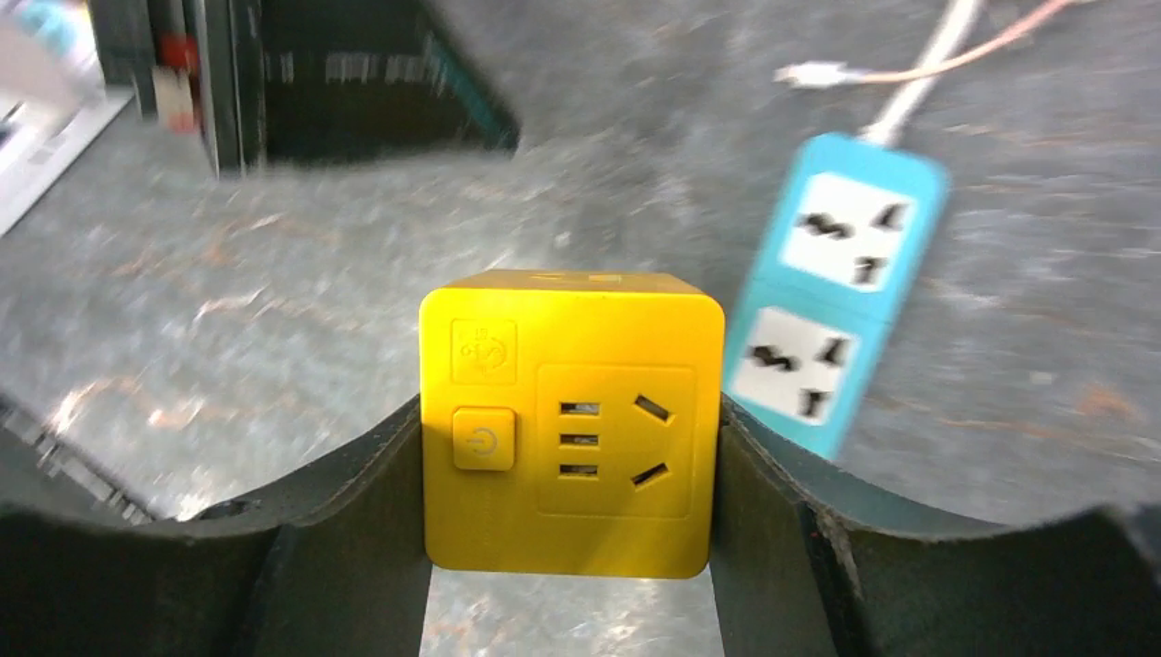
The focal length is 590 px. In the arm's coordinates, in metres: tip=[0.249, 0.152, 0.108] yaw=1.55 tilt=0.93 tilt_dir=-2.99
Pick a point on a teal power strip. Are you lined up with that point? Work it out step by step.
Teal power strip: at (837, 308)
Going straight down, the gripper lands at: (571, 396)
Offset right in the picture ~ 0.077 m
Offset up in the picture ~ 0.026 m
Picture right, in the arm's axes = (cos(yaw), sin(yaw)) = (cos(1.55), sin(1.55)) = (0.021, 1.000)
Picture up, in the arm's axes = (-sin(yaw), cos(yaw)) = (-1.000, 0.021)
Move = offset right * picture right + offset up * picture up = 0.077 * (0.021, 1.000) + 0.026 * (-1.000, 0.021) = (-0.024, 0.078) m
Target = tip + move = (0.249, 0.152) + (-0.024, 0.078) = (0.225, 0.230) m
Length of the move = sqrt((-0.024)**2 + 0.078**2) = 0.082 m
Lined up (within 0.02 m)? 0.082 >= 0.02, so no
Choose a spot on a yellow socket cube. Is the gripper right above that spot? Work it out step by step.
Yellow socket cube: at (568, 431)
Going straight down, the gripper lands at: (571, 396)
Offset right in the picture ~ 0.008 m
Offset up in the picture ~ -0.003 m
Picture right, in the arm's axes = (cos(yaw), sin(yaw)) = (cos(1.55), sin(1.55)) = (0.021, 1.000)
Picture up, in the arm's axes = (-sin(yaw), cos(yaw)) = (-1.000, 0.021)
Move = offset right * picture right + offset up * picture up = 0.008 * (0.021, 1.000) + (-0.003) * (-1.000, 0.021) = (0.003, 0.008) m
Target = tip + move = (0.249, 0.152) + (0.003, 0.008) = (0.252, 0.160) m
Length of the move = sqrt(0.003**2 + 0.008**2) = 0.009 m
Lined up (within 0.02 m)? 0.009 < 0.02, so yes
